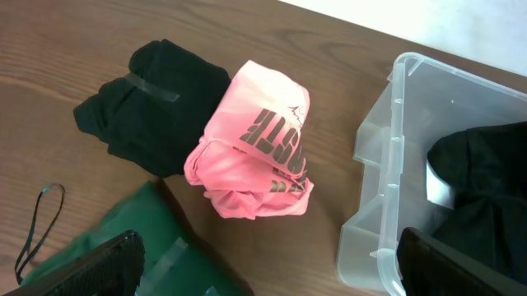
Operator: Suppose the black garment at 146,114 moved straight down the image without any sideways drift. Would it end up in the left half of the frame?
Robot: Yes
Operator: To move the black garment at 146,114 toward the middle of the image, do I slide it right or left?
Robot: Right
